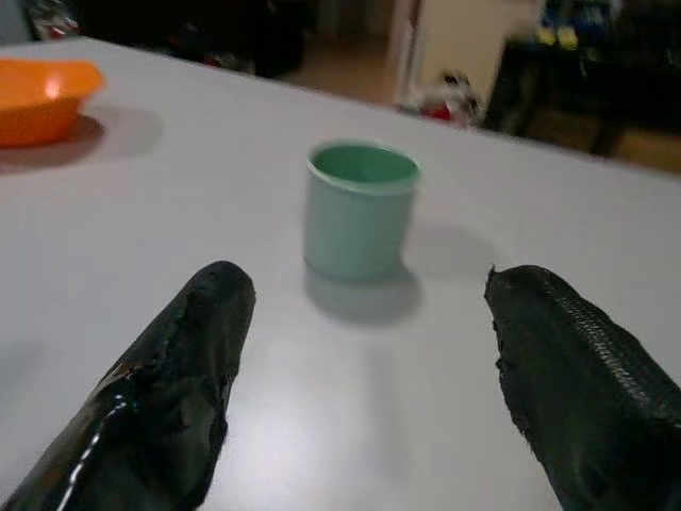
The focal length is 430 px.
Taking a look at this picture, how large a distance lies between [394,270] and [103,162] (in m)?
0.32

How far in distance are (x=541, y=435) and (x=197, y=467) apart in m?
0.06

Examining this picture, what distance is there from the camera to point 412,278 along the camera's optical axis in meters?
0.33

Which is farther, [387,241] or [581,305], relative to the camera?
[387,241]

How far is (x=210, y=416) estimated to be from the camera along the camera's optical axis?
0.235 ft

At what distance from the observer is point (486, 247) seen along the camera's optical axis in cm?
37.3

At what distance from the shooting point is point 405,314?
0.29 metres

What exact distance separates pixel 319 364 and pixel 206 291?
0.18 meters

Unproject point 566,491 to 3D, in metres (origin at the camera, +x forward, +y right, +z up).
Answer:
(0.071, 0.037, -0.040)

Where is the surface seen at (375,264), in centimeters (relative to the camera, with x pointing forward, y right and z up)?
(30.7, 2.5, -1.0)

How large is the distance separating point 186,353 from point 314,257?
0.823 ft

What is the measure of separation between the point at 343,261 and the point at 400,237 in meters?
0.04

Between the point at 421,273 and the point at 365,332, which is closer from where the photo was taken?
the point at 365,332

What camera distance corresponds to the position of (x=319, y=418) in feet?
0.73

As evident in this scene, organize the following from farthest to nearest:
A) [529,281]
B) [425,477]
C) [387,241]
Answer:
[387,241], [425,477], [529,281]

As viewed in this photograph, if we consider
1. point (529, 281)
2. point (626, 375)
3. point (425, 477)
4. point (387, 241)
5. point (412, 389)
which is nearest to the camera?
point (626, 375)

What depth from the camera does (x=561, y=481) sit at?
7.3 cm

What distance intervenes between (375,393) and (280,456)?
0.06 metres

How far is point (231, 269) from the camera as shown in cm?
9.6

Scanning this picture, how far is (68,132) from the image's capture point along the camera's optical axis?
474mm

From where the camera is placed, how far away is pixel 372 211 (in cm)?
27.5

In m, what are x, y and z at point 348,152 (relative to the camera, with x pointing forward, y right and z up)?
(0.326, 0.006, 0.074)

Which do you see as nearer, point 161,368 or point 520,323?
point 161,368
